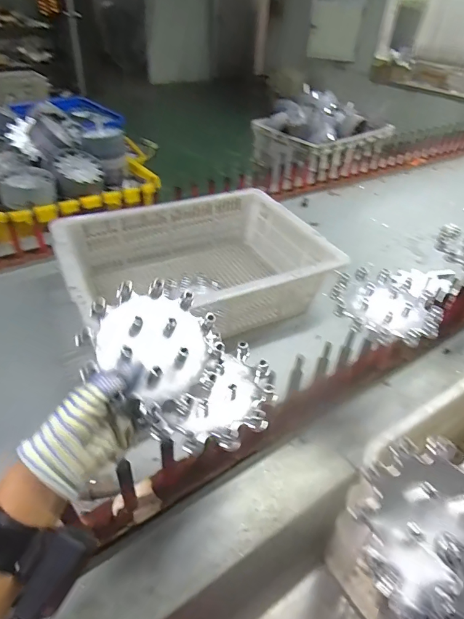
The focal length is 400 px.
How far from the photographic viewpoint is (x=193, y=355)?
44.1 centimetres

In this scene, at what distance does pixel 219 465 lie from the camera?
0.539 metres

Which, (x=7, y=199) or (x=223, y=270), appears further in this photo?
(x=7, y=199)

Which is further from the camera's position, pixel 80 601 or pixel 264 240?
pixel 264 240

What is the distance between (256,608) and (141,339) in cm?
49.1

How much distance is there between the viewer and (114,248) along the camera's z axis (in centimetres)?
89.0

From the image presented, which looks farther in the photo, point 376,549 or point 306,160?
point 306,160

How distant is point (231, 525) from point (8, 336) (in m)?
0.580

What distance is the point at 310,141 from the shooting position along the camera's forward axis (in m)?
1.710

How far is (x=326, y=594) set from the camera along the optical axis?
60.6 centimetres

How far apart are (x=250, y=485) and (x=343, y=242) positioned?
73.8 cm

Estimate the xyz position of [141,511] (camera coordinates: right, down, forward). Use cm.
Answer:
(-11.2, 24.9, 48.9)

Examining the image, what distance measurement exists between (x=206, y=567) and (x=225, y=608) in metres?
0.222

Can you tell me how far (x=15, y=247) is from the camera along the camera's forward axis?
92.2 cm

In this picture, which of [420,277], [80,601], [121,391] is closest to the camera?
[121,391]

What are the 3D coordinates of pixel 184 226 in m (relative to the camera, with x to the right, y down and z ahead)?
(-0.112, -0.197, 0.940)

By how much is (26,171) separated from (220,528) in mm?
1257

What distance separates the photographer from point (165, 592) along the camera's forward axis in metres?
0.438

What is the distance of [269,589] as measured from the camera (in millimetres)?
633

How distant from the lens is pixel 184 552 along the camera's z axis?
18.43 inches

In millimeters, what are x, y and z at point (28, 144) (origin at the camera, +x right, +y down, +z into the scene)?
(-744, -602, 1445)

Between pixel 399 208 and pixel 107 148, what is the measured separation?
3.232 feet

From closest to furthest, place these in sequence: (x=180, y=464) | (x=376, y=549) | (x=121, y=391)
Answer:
1. (x=376, y=549)
2. (x=121, y=391)
3. (x=180, y=464)
